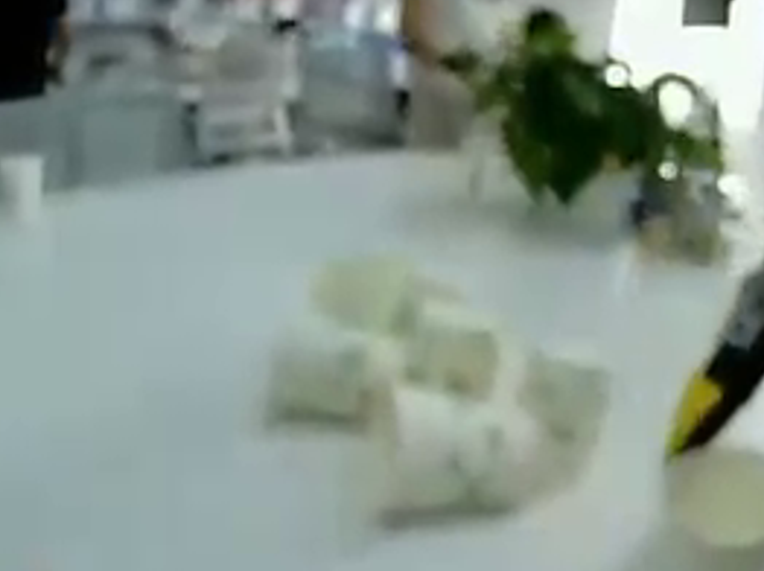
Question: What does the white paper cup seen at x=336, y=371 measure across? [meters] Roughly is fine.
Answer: Roughly 0.08 m.

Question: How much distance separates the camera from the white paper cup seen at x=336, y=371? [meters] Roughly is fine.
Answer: Roughly 0.40 m.

